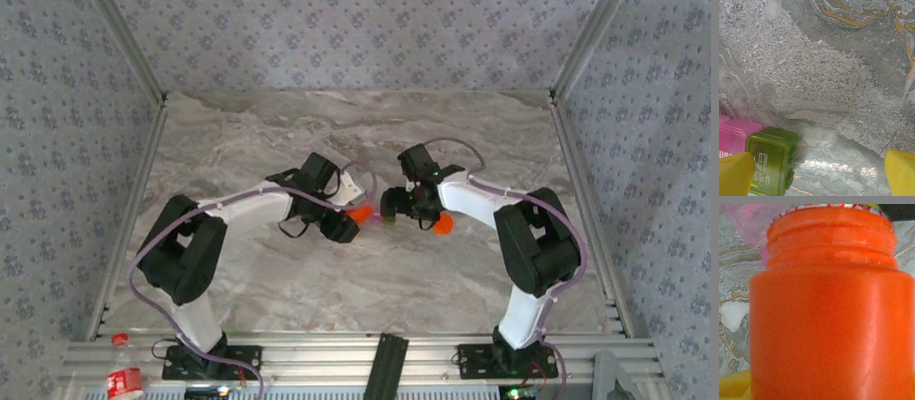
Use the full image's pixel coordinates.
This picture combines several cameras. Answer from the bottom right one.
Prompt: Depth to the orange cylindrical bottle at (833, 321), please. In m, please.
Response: Around 0.048 metres.

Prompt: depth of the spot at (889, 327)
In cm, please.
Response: Roughly 5.0 centimetres from the viewpoint.

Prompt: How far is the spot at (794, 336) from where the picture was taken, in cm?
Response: About 4.9 centimetres from the camera.

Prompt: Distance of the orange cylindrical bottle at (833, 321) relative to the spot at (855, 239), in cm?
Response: It's about 2.5 centimetres.

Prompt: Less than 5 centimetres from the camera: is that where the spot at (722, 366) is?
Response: No

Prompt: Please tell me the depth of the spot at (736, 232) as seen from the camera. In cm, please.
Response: 12.6 centimetres, roughly.

